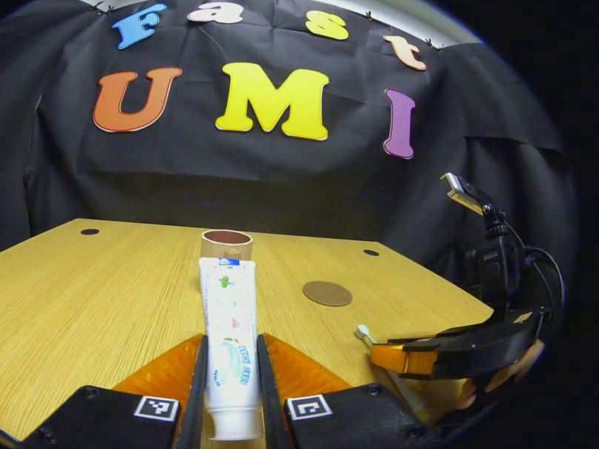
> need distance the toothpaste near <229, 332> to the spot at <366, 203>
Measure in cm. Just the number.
73.1
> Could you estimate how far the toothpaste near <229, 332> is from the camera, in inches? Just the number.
4.5
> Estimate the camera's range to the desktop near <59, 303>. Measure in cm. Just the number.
17.2
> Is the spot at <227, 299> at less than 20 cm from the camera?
Yes
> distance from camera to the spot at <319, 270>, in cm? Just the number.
50.8
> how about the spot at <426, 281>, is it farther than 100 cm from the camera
No
